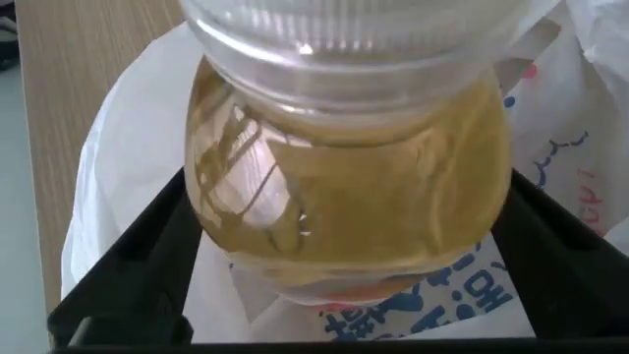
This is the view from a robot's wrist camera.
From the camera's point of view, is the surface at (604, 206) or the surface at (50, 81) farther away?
surface at (50, 81)

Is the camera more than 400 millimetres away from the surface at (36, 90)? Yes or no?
no

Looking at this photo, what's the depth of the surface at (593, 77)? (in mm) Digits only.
174

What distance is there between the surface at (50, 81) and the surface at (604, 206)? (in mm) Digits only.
366

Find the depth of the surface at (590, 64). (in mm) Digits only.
174

